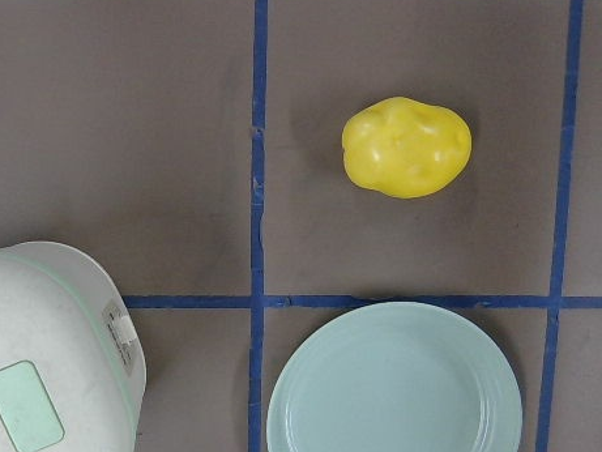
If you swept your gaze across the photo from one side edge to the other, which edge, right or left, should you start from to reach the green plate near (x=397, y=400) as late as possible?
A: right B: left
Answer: B
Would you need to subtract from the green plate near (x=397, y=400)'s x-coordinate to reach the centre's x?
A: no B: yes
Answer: B
